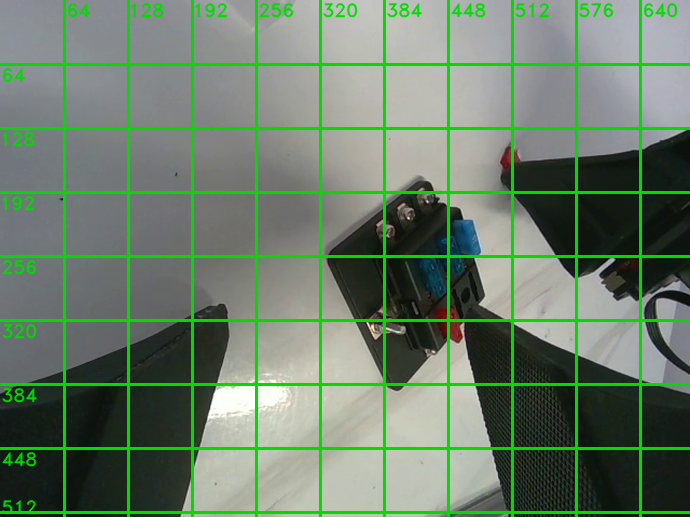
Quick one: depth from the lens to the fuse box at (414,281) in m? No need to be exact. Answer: Around 0.19 m.
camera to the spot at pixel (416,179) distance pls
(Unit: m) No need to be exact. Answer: Around 0.21 m.
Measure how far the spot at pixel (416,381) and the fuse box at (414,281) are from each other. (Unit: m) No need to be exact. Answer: Around 0.07 m.
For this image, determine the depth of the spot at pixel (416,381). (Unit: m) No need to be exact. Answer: Around 0.23 m.
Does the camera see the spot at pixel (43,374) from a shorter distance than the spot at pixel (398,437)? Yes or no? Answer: Yes.
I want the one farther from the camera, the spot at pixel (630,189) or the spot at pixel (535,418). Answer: The spot at pixel (630,189).
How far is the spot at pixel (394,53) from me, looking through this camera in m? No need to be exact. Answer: Around 0.19 m.
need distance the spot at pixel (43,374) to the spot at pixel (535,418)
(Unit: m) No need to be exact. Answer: Around 0.14 m.
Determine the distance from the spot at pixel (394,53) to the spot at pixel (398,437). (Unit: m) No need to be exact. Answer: Around 0.20 m.
